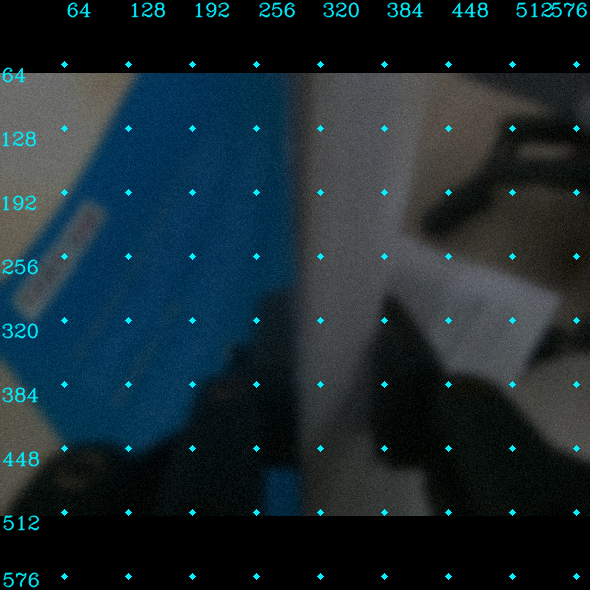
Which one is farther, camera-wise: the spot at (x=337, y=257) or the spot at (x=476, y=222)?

The spot at (x=476, y=222).

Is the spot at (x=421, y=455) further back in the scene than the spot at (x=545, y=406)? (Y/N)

N.

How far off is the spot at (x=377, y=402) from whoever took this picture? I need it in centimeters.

Around 8.9 cm.

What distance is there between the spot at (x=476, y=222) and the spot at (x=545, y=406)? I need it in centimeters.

Around 11.5 cm.

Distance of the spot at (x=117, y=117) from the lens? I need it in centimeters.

Around 28.4 cm.

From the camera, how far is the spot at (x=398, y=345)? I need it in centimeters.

Around 8.3 cm.

